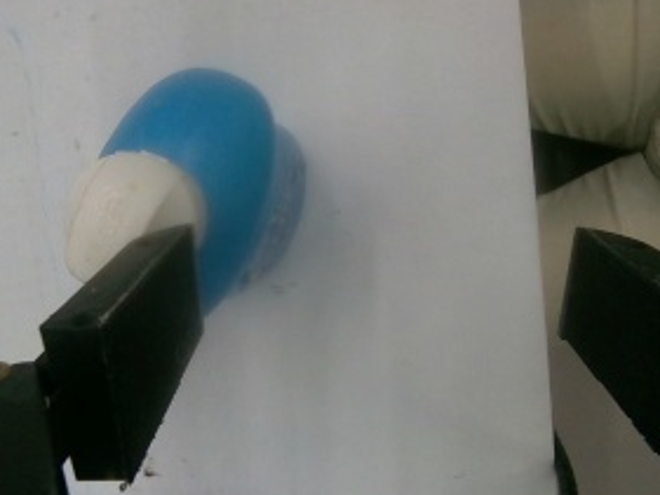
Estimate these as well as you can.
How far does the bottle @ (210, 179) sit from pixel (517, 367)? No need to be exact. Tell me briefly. The distance of pixel (517, 367) from the bottle @ (210, 179) is about 25 cm.
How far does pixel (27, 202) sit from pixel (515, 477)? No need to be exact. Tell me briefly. The distance of pixel (515, 477) from pixel (27, 202) is about 35 cm.
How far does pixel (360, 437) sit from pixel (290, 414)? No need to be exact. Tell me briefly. The distance of pixel (290, 414) from pixel (360, 437) is about 5 cm.
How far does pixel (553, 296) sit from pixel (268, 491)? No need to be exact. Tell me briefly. The distance of pixel (268, 491) from pixel (553, 296) is about 28 cm.
